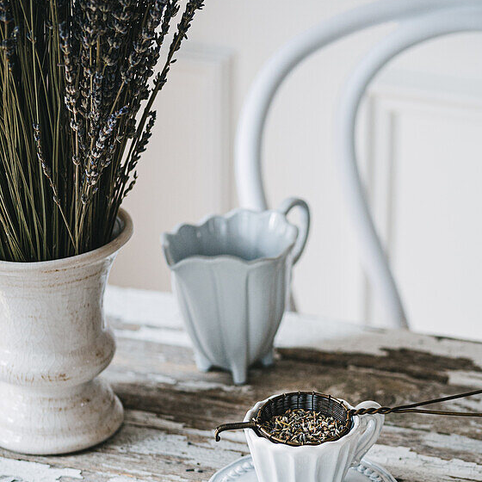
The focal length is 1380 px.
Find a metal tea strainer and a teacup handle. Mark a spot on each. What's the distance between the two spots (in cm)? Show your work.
Metal tea strainer: at (349, 412), depth ~ 94.1 cm
Teacup handle: at (300, 225), depth ~ 123.4 cm
Offset in the image plane ~ 15.8 cm
Depth offset = 123.4 - 94.1 = 29.3 cm
Distance = sqrt(offset in the image plane**2 + depth offset**2) = sqrt(15.8**2 + 29.3**2) = 33.3 cm
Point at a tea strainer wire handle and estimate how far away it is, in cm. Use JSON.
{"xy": [438, 400], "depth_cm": 100.0}
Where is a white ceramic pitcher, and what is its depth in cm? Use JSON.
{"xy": [235, 282], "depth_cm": 108.8}
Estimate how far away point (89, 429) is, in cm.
103.4
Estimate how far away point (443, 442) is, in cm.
105.9
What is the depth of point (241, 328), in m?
1.109
